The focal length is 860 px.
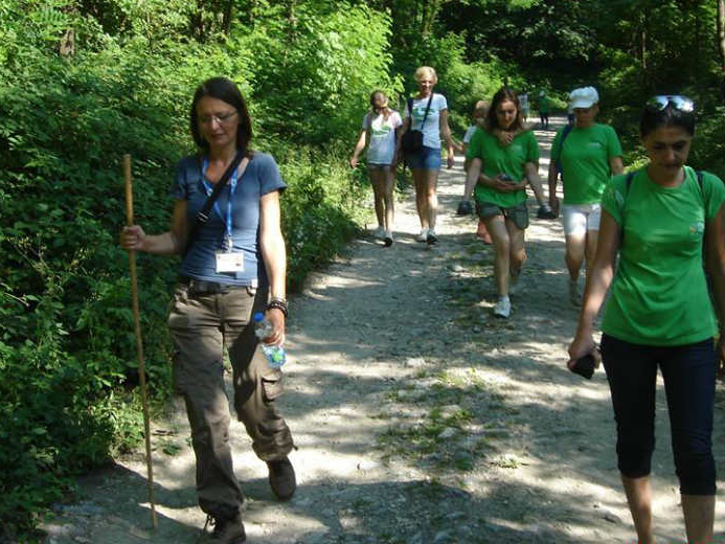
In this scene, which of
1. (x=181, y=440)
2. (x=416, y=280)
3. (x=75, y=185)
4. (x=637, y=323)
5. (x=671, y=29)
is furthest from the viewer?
(x=671, y=29)

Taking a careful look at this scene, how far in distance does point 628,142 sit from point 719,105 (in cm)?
428

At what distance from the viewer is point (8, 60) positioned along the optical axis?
312 inches

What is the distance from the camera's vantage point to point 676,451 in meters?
3.60

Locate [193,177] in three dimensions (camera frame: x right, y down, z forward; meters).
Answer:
(-0.85, -0.47, 4.32)

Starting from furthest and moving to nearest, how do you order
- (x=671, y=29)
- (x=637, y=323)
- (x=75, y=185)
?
(x=671, y=29)
(x=75, y=185)
(x=637, y=323)

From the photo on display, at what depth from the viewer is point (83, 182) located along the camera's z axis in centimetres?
716

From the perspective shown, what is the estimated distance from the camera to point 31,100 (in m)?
7.39

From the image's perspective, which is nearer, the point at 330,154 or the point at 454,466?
the point at 454,466

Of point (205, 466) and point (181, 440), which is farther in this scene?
point (181, 440)

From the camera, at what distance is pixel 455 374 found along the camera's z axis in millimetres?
6956

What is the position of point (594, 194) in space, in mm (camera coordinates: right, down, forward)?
(2133, -716, 7888)

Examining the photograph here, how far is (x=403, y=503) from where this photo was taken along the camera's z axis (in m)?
4.84

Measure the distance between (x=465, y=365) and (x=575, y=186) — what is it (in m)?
2.10

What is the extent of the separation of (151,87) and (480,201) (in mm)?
4211

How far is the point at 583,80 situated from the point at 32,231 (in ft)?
161

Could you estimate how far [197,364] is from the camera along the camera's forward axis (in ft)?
14.0

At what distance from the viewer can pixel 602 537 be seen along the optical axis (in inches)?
176

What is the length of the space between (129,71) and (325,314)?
369cm

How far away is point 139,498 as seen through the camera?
4977 mm

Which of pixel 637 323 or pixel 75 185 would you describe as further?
pixel 75 185

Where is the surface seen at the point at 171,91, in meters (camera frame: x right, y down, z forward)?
(-2.27, -2.14, 10.27)

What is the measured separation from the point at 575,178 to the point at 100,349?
4.45 metres
